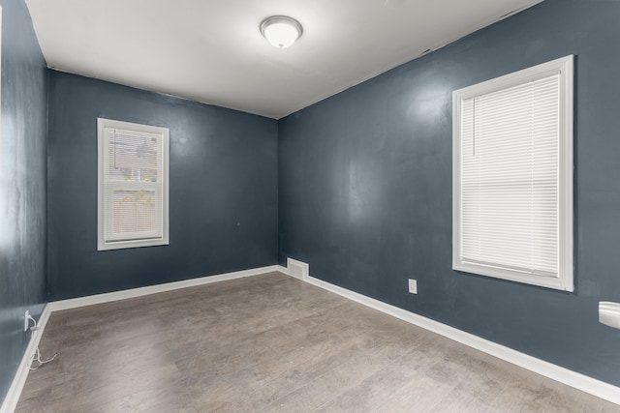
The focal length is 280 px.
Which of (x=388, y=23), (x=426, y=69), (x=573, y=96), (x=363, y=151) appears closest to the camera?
(x=573, y=96)

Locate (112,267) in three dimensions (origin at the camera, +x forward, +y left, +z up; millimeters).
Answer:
(3373, 2372, -734)

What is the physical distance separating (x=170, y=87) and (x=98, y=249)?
213 centimetres

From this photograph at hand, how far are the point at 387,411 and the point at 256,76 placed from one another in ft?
10.8

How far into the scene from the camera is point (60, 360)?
6.84 feet

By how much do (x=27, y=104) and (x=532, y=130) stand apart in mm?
3711

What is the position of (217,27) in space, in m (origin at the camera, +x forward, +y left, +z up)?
(2.29, 0.75, 1.46)

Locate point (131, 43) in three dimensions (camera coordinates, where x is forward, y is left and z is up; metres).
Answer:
(2.51, 1.60, 1.47)

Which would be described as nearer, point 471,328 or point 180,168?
point 471,328

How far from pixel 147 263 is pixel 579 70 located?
4.53 metres

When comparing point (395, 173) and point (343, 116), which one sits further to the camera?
point (343, 116)

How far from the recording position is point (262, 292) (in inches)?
145

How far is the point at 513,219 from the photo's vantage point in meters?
2.12

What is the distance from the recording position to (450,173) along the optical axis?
2473 millimetres

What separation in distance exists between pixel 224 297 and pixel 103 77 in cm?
295

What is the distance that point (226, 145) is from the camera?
14.0 feet

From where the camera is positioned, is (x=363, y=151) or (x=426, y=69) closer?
(x=426, y=69)

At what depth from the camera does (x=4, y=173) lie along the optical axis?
1502 mm

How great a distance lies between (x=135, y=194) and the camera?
3537 millimetres

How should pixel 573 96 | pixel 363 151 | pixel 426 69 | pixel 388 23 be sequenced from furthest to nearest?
pixel 363 151, pixel 426 69, pixel 388 23, pixel 573 96

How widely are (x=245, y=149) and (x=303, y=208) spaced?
1.34 metres

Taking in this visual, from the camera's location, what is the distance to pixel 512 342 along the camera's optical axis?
6.87 ft

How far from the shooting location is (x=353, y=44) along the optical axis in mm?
2541
